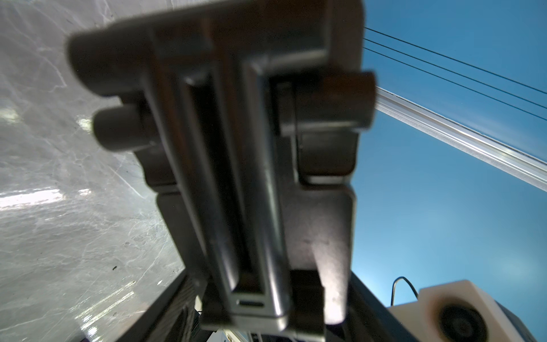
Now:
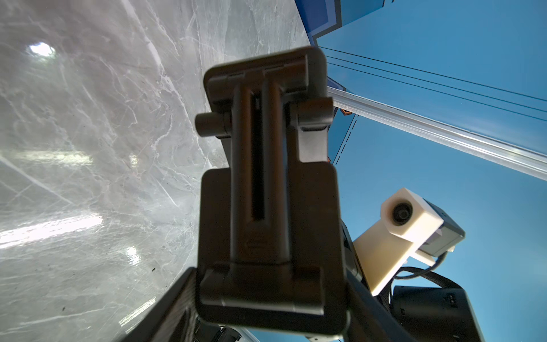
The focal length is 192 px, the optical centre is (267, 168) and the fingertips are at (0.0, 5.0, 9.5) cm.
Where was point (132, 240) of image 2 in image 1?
[77, 240]
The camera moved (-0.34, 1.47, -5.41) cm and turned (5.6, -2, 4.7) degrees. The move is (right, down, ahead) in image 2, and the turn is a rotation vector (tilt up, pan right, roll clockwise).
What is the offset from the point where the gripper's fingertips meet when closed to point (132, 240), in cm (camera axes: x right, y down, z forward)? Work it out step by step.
In image 1: (77, 240)
Lens distortion: small
Without the rotation = (77, 240) rotated by (-5.6, 2, -4.7) degrees = (89, 275)
Shift in x = 89 - 132 = -43 px
Pixels from centre = 89 - 267 = -178 px
Depth = (focal length × move right - pixels from centre × move ahead) / shift = (192 × (-0.34) - (-178) × (-5.41)) / (-43) = (-65.28 - 962.98) / (-43) = -1028.26 / (-43) = 23.9 cm
Right of the camera ≈ -16.8 cm
Down from the camera ≈ 8.5 cm
From the fingertips = (right, down, depth) - fingertips = (-16.8, 8.5, 23.9) - (0.0, 5.0, 9.5) = (-16.8, 3.5, 14.4) cm
Between the fingers? no
